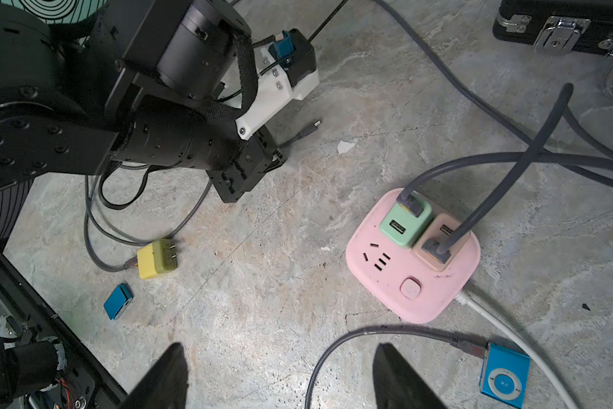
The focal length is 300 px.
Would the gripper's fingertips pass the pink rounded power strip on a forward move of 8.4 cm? no
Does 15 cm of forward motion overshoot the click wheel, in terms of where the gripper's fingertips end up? yes
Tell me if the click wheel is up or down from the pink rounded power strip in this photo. down
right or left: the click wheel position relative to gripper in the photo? right
